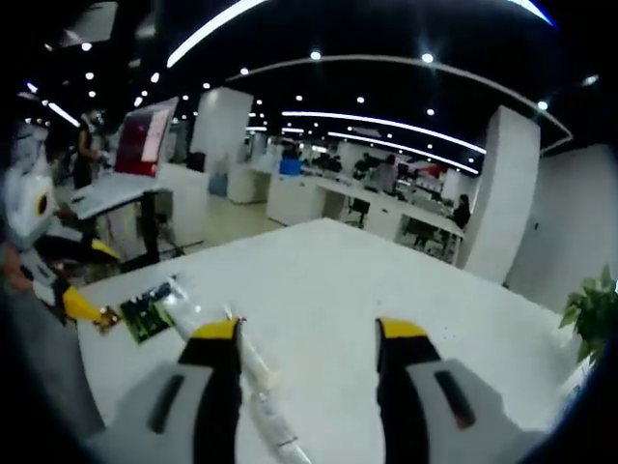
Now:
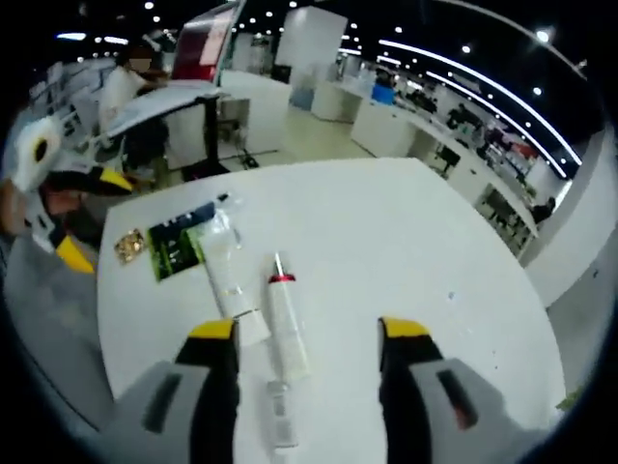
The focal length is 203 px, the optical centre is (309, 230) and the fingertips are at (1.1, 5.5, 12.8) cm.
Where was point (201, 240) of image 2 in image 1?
[167, 309]
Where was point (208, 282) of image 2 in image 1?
[181, 339]
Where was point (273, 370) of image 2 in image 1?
[252, 388]
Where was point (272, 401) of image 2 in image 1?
[261, 405]
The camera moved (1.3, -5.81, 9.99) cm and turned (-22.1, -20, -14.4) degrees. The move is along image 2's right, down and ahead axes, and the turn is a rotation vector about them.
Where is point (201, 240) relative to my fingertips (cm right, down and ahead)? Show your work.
In image 1: (167, 309)
Lens distortion: too large to triangulate
Depth ≈ 29.5 cm
Right of the camera ≈ -17.5 cm
Down from the camera ≈ 1.5 cm
Offset = (right, down, depth) − fingertips = (-17.5, 1.5, 29.5) − (1.1, 5.5, 12.8) = (-18.6, -4.0, 16.7) cm
Is that point where the fingertips would close? no
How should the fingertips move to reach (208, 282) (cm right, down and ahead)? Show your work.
In image 1: (181, 339)
Lens distortion: too large to triangulate
Depth ≈ 25.6 cm
Right of the camera ≈ -14.4 cm
Down from the camera ≈ 7.4 cm
Offset = (right, down, depth) − fingertips = (-14.4, 7.4, 25.6) − (1.1, 5.5, 12.8) = (-15.5, 1.9, 12.8) cm
Is that point where the fingertips would close? no
